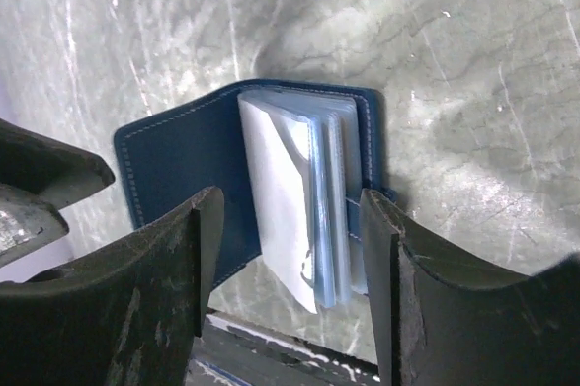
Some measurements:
**Question:** Left/right offset of the card holder @ (x=181, y=149) with respect to the end effector?
(A) 5.0cm to the right (B) 5.0cm to the left
**Answer:** (B) 5.0cm to the left

**Question:** How deep is the card holder @ (x=181, y=149) relative to the fingertips, in the gripper's pointing direction?
(A) 3.9cm (B) 6.5cm (C) 17.8cm (D) 10.7cm
**Answer:** (A) 3.9cm

